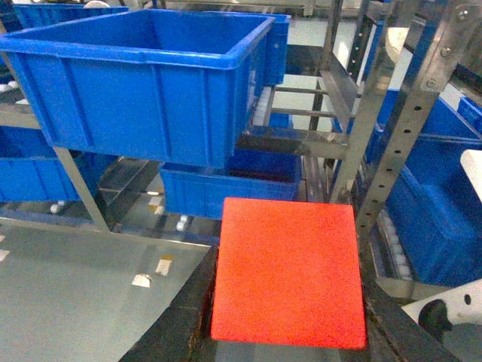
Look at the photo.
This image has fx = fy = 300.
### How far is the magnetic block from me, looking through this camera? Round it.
7 centimeters

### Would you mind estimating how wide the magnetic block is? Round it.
4 centimeters

